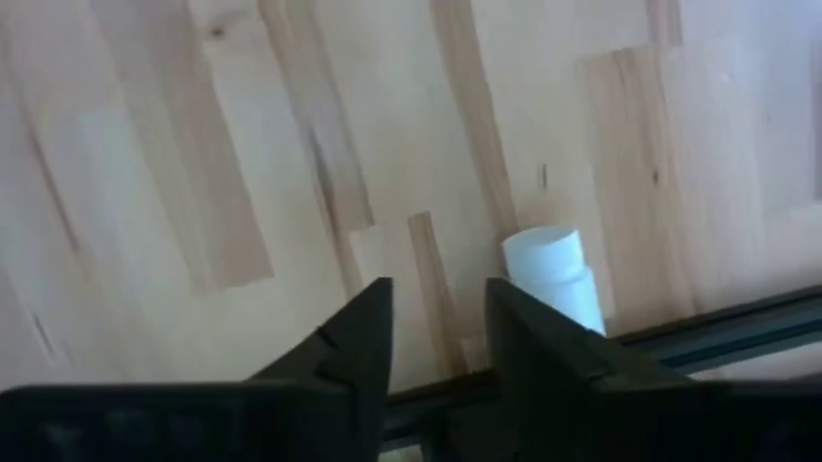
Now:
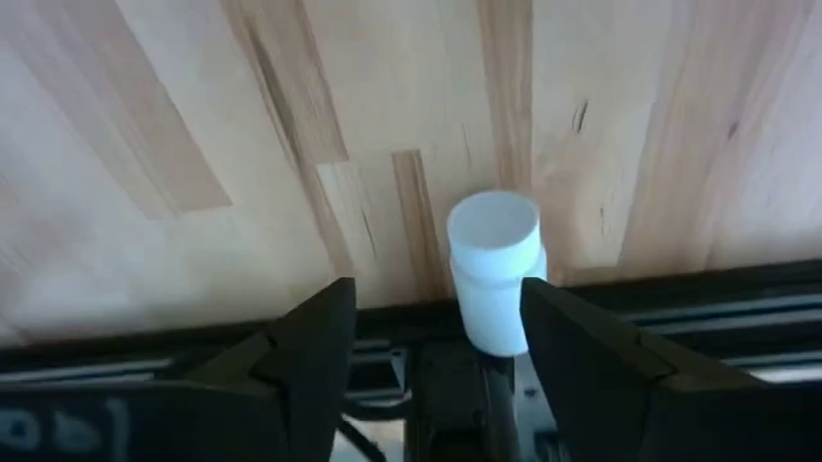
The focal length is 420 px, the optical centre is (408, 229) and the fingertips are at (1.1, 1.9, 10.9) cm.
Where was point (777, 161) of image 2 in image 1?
[702, 200]
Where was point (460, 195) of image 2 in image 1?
[466, 256]
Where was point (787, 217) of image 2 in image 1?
[739, 255]
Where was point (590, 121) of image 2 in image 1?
[550, 181]
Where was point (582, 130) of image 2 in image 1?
[547, 188]
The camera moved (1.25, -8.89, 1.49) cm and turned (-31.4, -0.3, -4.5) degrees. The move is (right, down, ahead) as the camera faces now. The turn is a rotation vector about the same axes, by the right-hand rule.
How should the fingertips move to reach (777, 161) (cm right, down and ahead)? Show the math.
In image 1: (702, 200)
Lens distortion: small
With the camera's turn undone = (702, 200) rotated by (31.4, 0.3, 4.5) degrees = (777, -37)
Disparity in y = -37 − 161 = -198 px
Pixels from centre = -37 − 229 = -266 px
Depth = (focal length × move down − pixels from centre × move ahead) / disparity = (420 × (-8.89) − (-266) × 1.49) / (-198) = (-3733.8 − (-396.34)) / (-198) = -3337.46 / (-198) = 16.9 cm
Right of the camera ≈ 15.1 cm
Down from the camera ≈ -2.8 cm
Offset = (right, down, depth) − fingertips = (15.1, -2.8, 16.9) − (1.1, 1.9, 10.9) = (14.0, -4.7, 6.0) cm
Would the fingertips close on that exact spot? no
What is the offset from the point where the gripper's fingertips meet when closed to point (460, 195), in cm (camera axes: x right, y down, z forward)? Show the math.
In image 1: (466, 256)
Lens distortion: small
With the camera's turn undone = (466, 256) rotated by (31.4, 0.3, 4.5) degrees = (483, 14)
Disparity in y = 14 − 195 = -181 px
Pixels from centre = 14 − 229 = -215 px
Depth = (focal length × move down − pixels from centre × move ahead) / disparity = (420 × (-8.89) − (-215) × 1.49) / (-181) = (-3733.8 − (-320.35)) / (-181) = -3413.45 / (-181) = 18.9 cm
Right of the camera = (x − centre x) × depth / focal length = (460 − 408) × 18.9 / 420 = 2.3 cm
Down from the camera = (y − centre y) × depth / focal length = (195 − 229) × 18.9 / 420 = -1.5 cm
Offset = (right, down, depth) − fingertips = (2.3, -1.5, 18.9) − (1.1, 1.9, 10.9) = (1.2, -3.4, 8.0) cm
Would the fingertips close on that exact spot? no
